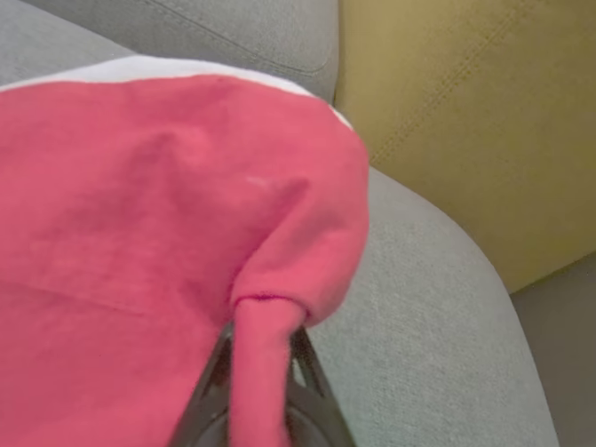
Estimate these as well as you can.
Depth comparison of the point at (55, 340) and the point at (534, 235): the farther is the point at (534, 235).
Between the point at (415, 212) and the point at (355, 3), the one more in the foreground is the point at (415, 212).
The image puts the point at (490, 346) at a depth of 26 centimeters.
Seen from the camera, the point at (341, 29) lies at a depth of 54 centimeters.
